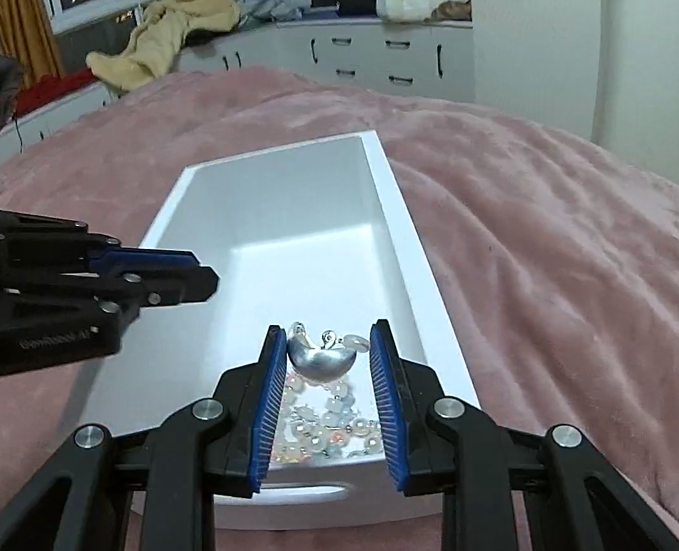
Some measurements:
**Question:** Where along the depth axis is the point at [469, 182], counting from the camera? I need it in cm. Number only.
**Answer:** 38.2

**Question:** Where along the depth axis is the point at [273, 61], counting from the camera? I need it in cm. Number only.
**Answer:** 200.5

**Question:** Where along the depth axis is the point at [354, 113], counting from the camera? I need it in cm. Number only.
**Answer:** 61.3

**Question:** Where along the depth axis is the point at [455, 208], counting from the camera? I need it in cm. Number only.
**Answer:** 35.9

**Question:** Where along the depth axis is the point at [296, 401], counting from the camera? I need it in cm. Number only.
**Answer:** 25.2

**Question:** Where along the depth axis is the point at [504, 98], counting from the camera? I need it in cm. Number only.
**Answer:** 97.1

